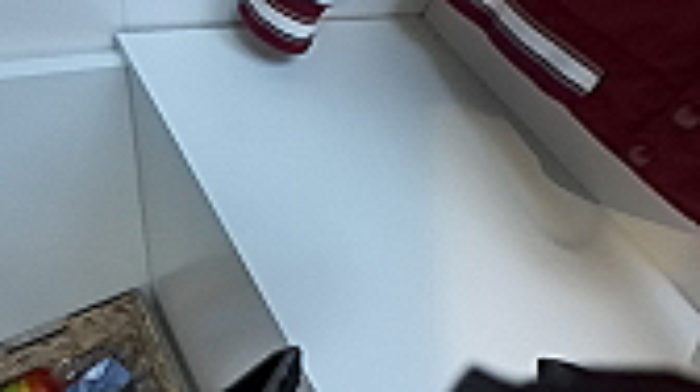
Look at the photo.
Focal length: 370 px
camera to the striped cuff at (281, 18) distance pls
30.6 cm.
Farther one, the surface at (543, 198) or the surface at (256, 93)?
The surface at (543, 198).
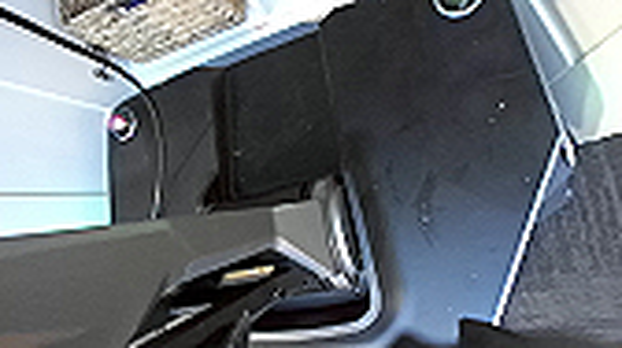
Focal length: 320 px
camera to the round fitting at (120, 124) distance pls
55.2 cm.
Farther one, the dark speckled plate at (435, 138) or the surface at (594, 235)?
The surface at (594, 235).
